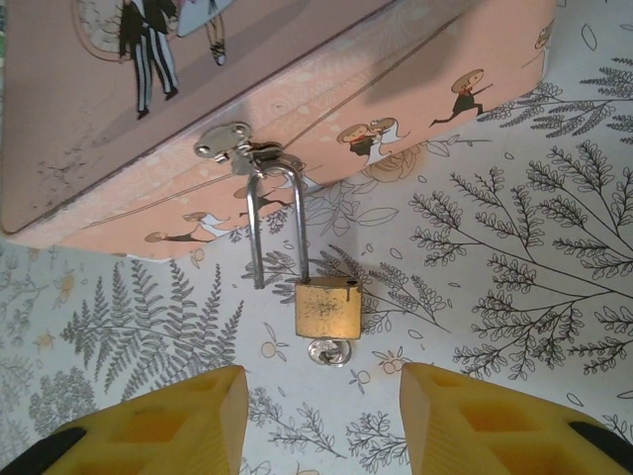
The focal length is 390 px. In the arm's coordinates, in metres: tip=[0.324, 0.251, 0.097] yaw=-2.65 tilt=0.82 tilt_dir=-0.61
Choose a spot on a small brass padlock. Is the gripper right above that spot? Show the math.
Small brass padlock: pixel (328, 314)
Where the gripper would land: (408, 364)
Offset right in the picture: about -0.028 m
Offset up in the picture: about 0.022 m
Picture right, in the arm's axes = (cos(yaw), sin(yaw)) = (cos(-2.65), sin(-2.65)) = (-0.882, -0.472)
Picture up, in the arm's axes = (-sin(yaw), cos(yaw)) = (0.472, -0.882)
Move = offset right * picture right + offset up * picture up = -0.028 * (-0.882, -0.472) + 0.022 * (0.472, -0.882) = (0.035, -0.006) m
Target = tip + move = (0.324, 0.251) + (0.035, -0.006) = (0.359, 0.245) m
Distance to move = sqrt(0.035^2 + (-0.006)^2) = 0.036 m
Lined up (within 0.02 m)? 0.036 >= 0.02, so no
